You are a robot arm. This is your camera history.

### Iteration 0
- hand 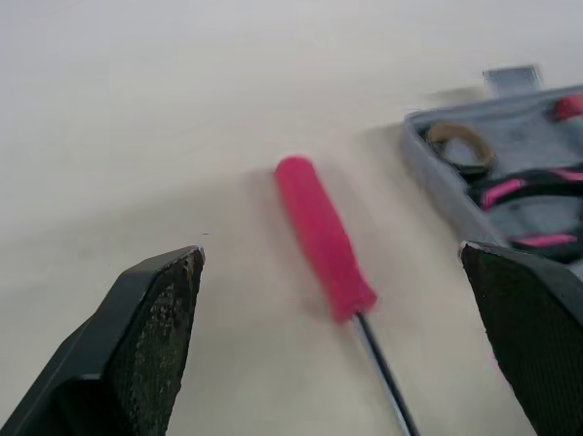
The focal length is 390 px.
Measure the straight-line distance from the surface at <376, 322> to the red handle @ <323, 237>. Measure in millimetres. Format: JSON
{"answer_mm": 44}

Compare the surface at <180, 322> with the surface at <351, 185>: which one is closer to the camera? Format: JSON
{"answer": "surface at <180, 322>"}

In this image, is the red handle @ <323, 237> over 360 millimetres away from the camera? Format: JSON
{"answer": false}

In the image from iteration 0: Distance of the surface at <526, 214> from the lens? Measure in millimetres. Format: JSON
{"answer_mm": 185}


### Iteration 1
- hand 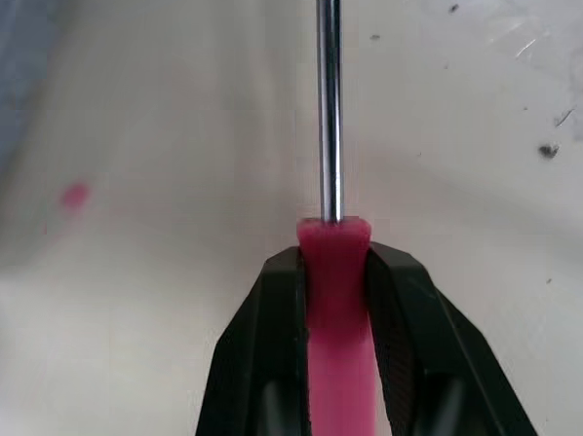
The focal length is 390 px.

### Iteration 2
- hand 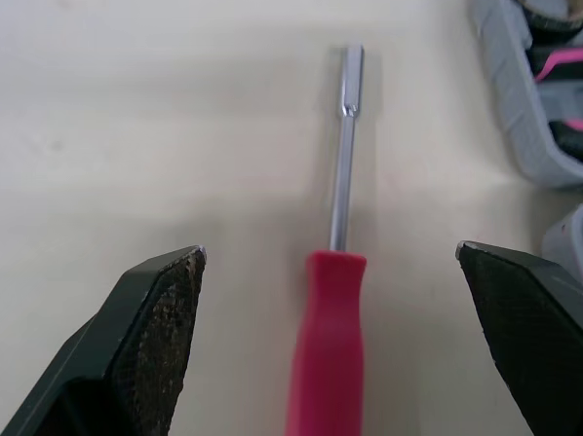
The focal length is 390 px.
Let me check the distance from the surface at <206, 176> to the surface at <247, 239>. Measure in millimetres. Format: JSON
{"answer_mm": 27}


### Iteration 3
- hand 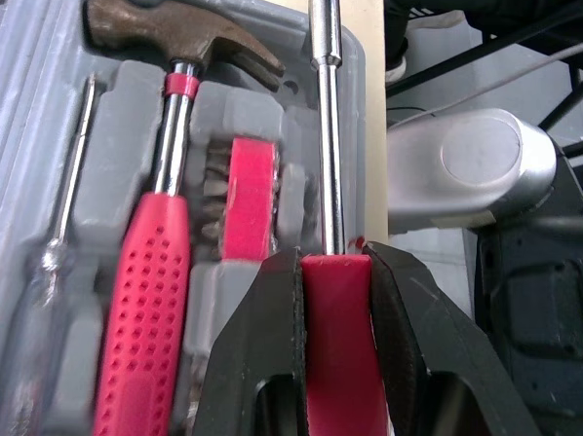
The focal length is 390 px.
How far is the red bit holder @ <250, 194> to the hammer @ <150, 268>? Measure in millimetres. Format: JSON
{"answer_mm": 40}

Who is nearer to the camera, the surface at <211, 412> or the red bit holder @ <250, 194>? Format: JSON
{"answer": "surface at <211, 412>"}

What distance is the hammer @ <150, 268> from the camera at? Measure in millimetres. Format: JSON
{"answer_mm": 114}

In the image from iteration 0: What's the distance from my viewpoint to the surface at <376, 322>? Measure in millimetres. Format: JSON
{"answer_mm": 153}

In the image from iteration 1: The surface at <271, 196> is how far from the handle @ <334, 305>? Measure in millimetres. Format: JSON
{"answer_mm": 33}

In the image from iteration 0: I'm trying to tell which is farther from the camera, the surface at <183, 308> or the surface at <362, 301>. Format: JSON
{"answer": "surface at <362, 301>"}

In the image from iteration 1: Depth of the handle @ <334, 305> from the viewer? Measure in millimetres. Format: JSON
{"answer_mm": 90}

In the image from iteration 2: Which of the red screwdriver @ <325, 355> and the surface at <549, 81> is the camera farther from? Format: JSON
{"answer": "surface at <549, 81>"}

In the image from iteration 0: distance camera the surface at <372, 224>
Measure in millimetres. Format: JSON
{"answer_mm": 184}

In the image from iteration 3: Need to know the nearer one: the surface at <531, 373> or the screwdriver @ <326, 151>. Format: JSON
{"answer": "screwdriver @ <326, 151>"}

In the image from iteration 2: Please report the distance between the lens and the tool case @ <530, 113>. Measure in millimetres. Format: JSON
{"answer_mm": 128}

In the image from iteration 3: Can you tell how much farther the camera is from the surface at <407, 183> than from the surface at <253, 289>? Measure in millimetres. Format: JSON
{"answer_mm": 225}

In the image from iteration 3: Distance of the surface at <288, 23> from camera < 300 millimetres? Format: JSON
{"answer": true}

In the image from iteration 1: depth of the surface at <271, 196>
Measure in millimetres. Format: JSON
{"answer_mm": 103}

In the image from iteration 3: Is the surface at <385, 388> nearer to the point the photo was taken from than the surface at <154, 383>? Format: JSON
{"answer": true}

